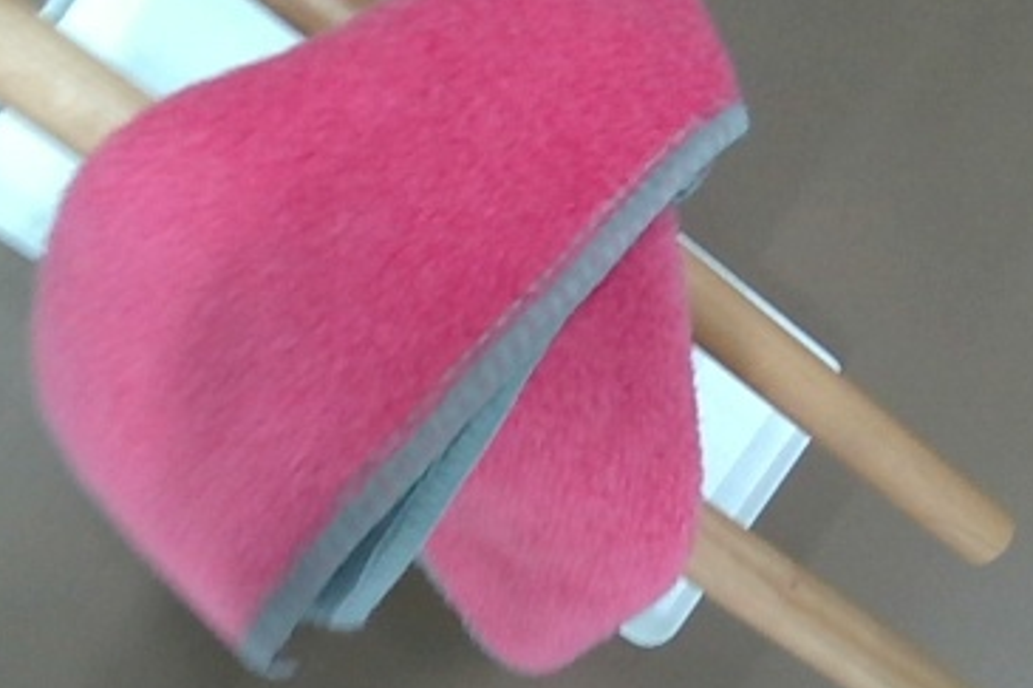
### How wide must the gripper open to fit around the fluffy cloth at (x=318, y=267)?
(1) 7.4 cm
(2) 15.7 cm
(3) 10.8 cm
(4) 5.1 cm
3

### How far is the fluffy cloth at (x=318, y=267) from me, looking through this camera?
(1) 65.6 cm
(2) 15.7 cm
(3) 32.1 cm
2

